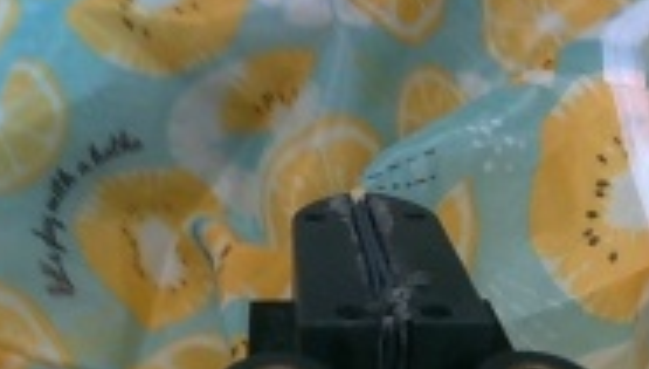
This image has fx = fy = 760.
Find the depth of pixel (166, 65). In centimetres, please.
20.0 cm
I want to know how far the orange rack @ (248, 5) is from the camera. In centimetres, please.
I can't find the orange rack in this picture.
